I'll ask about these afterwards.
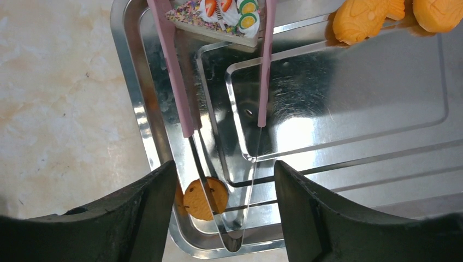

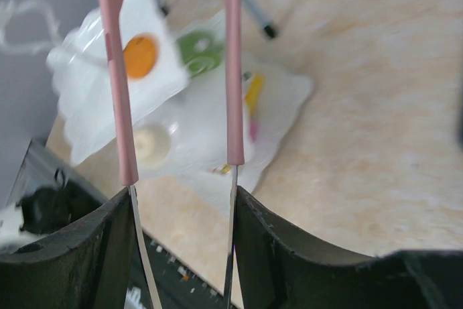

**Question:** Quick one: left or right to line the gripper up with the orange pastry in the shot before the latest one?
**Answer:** right

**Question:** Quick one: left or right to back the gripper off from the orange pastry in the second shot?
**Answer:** right

